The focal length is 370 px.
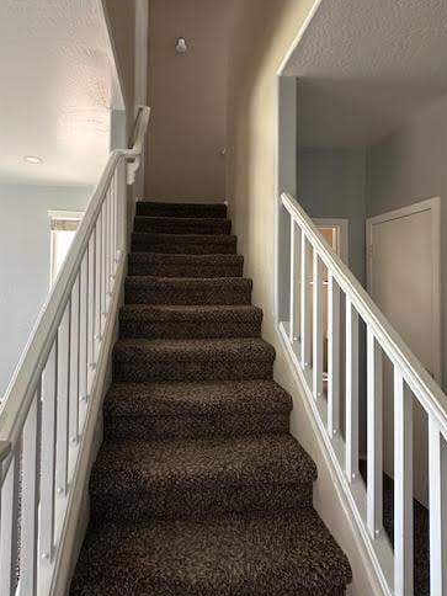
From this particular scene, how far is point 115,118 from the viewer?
2.31 meters

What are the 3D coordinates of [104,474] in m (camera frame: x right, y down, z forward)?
(-0.47, 0.69, 1.48)

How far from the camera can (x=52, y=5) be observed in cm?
144

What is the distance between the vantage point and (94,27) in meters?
1.59

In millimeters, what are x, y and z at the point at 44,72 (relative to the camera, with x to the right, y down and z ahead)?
(-1021, -1292, 1973)

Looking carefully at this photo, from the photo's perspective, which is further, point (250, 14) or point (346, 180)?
point (346, 180)

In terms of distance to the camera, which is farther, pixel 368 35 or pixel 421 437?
pixel 421 437

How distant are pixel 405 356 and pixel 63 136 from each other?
2953 millimetres

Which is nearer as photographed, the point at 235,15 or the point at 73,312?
the point at 73,312

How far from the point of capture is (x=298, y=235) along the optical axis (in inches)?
78.8

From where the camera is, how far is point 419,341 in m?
2.60

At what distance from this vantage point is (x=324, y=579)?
1.32 m

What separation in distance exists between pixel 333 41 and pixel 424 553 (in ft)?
8.37

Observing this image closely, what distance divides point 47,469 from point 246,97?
2699mm

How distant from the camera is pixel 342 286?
1.51 m

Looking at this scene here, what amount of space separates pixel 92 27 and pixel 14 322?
3.58 metres

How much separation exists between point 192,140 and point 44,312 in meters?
4.14

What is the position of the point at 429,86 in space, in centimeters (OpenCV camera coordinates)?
(116, -121, 214)

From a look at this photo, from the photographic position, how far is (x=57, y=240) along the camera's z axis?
439 centimetres

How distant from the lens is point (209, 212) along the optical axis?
12.3 ft

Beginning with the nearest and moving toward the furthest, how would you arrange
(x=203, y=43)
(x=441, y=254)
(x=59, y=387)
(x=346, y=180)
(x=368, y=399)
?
(x=59, y=387), (x=368, y=399), (x=441, y=254), (x=346, y=180), (x=203, y=43)

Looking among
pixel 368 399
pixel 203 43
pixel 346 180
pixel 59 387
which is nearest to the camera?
pixel 59 387

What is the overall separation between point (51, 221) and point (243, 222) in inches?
104
